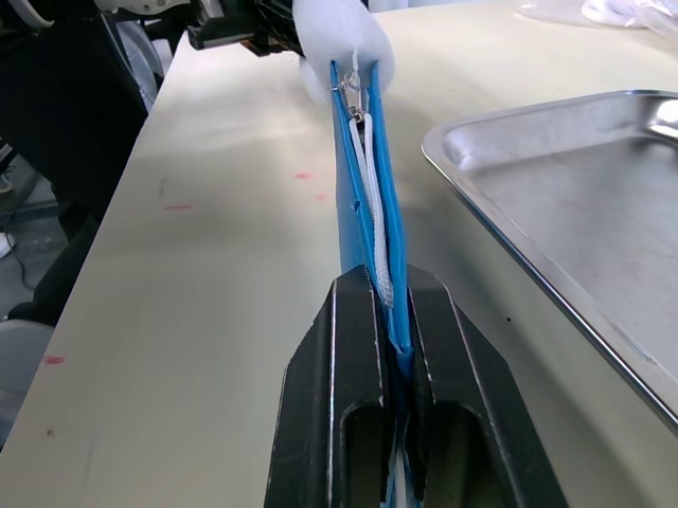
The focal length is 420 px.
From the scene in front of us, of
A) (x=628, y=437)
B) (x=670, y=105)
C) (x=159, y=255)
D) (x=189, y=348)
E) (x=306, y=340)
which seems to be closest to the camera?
(x=306, y=340)

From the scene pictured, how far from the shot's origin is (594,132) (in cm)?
28.2

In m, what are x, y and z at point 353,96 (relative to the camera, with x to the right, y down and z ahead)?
(0.004, -0.046, 0.125)

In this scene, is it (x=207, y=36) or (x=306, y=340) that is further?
(x=207, y=36)

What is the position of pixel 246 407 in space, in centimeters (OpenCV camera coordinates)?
(-3.3, 5.7, 14.9)

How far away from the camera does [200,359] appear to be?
16.7cm

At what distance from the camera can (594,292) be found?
0.579 feet

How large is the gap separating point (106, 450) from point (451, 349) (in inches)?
5.28

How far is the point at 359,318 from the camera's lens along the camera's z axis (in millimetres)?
69

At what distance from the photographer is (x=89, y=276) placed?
8.33 inches

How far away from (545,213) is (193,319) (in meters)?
0.188

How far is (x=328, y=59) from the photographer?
143mm

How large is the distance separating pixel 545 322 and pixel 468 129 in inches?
5.54

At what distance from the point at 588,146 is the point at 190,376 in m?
0.285

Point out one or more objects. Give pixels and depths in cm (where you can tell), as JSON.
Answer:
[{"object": "small metal fitting", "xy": [350, 98], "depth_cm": 12.4}, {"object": "white cord", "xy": [372, 212]}]

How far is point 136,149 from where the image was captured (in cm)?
32.5

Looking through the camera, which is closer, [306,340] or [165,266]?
[306,340]

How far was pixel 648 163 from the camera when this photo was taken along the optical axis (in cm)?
26.1
